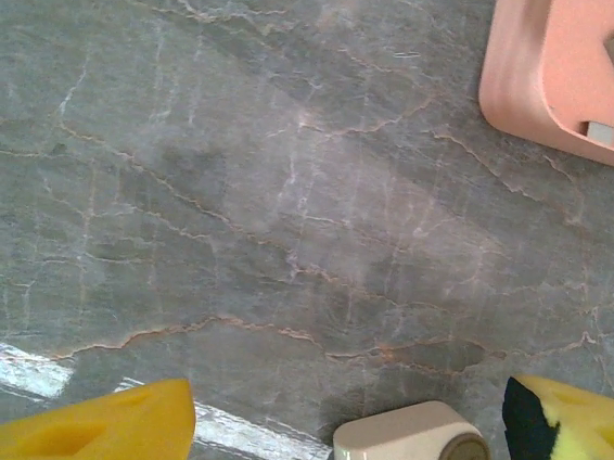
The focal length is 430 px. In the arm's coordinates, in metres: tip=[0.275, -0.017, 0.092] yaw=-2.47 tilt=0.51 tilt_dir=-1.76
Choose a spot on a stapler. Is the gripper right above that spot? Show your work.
Stapler: at (410, 454)
Spot straight below the gripper: (266, 305)
Error right in the picture ≈ 0.052 m
Error up in the picture ≈ -0.063 m
Picture right, in the arm's axes = (cos(yaw), sin(yaw)) = (cos(-2.47), sin(-2.47)) = (-0.783, -0.622)
Picture up, in the arm's axes = (-sin(yaw), cos(yaw)) = (0.622, -0.783)
Move = error right × picture right + error up × picture up = 0.052 × (-0.783, -0.622) + (-0.063) × (0.622, -0.783) = (-0.080, 0.017) m
Target = tip + move = (0.275, -0.017) + (-0.080, 0.017) = (0.195, 0.000) m
Distance to move = √((-0.080)² + 0.017²) = 0.082 m
Lined up (within 0.02 m)? 0.082 ≥ 0.02, so no
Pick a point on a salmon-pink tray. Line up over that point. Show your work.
Salmon-pink tray: at (532, 76)
Spot straight below the gripper: (266, 305)
Error right in the picture ≈ 0.093 m
Error up in the picture ≈ 0.085 m
Picture right, in the arm's axes = (cos(yaw), sin(yaw)) = (cos(-2.47), sin(-2.47)) = (-0.783, -0.622)
Picture up, in the arm's axes = (-sin(yaw), cos(yaw)) = (0.622, -0.783)
Move = error right × picture right + error up × picture up = 0.093 × (-0.783, -0.622) + 0.085 × (0.622, -0.783) = (-0.020, -0.124) m
Target = tip + move = (0.275, -0.017) + (-0.020, -0.124) = (0.255, -0.141) m
Distance to move = √((-0.020)² + (-0.124)²) = 0.126 m
Lined up before moving (within 0.02 m)? 0.126 ≥ 0.02, so no
